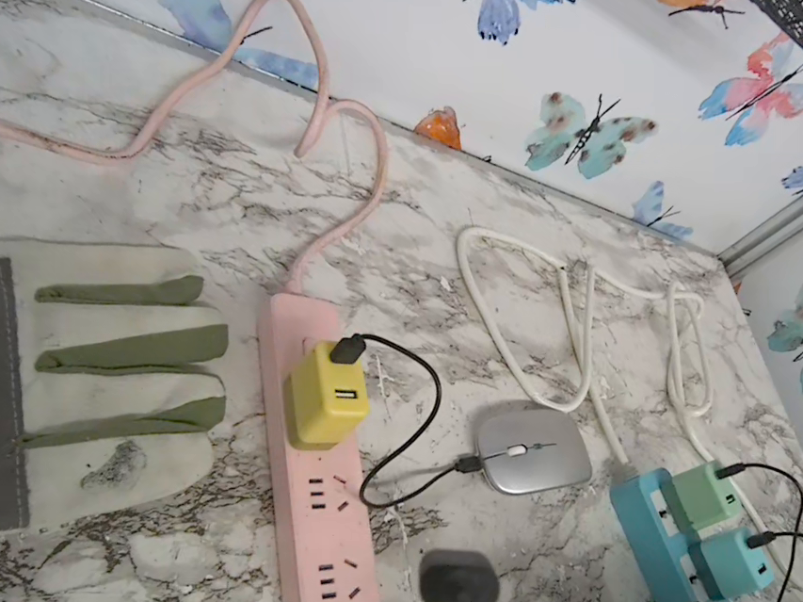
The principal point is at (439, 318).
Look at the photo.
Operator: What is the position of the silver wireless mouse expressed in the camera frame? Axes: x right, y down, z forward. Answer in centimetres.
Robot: 5.6, 7.7, 45.6
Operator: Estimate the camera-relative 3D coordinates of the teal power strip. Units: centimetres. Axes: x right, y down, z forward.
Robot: 14.8, 13.9, 49.9
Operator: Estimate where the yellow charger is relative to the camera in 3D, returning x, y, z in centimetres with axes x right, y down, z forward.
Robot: -6.1, 2.7, 30.9
